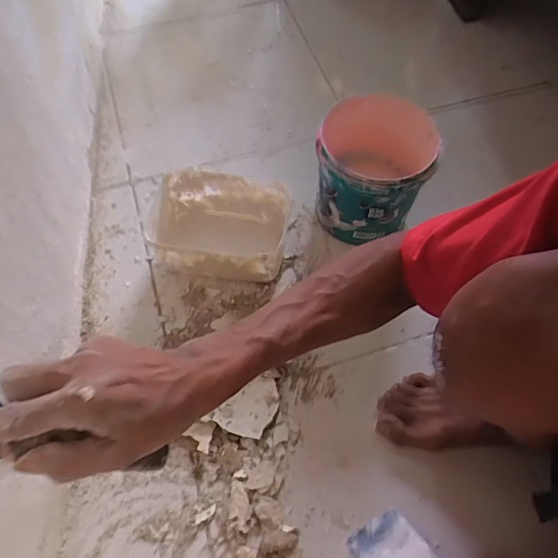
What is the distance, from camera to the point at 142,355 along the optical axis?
1.075ft

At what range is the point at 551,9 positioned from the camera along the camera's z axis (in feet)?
3.35

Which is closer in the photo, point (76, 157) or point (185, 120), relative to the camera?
point (76, 157)

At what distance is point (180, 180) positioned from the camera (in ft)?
2.33

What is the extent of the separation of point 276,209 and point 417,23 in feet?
1.90

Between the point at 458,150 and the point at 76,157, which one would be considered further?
the point at 458,150

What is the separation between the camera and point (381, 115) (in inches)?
26.51

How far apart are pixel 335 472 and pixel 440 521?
13.4cm

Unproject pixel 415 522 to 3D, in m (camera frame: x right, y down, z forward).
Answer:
(0.164, 0.291, 0.574)

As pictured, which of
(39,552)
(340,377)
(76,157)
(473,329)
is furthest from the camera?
(76,157)

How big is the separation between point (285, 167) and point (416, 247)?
49.4 centimetres

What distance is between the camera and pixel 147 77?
0.92m

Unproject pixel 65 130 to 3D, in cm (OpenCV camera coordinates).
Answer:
(-31.6, -22.1, 71.2)

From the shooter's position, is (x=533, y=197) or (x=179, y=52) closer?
(x=533, y=197)

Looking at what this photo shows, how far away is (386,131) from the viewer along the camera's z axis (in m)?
0.70

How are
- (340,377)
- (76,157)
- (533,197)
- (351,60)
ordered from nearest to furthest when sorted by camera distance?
(533,197)
(340,377)
(76,157)
(351,60)

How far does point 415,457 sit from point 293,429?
0.508ft

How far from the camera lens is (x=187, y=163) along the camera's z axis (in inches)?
32.34

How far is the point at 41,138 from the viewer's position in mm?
620

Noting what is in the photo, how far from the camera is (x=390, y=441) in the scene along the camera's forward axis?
59.9 cm

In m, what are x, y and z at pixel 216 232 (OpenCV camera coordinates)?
(-0.099, -0.075, 0.767)

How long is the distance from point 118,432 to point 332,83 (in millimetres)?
860

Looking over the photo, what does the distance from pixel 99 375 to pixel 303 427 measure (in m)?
0.37
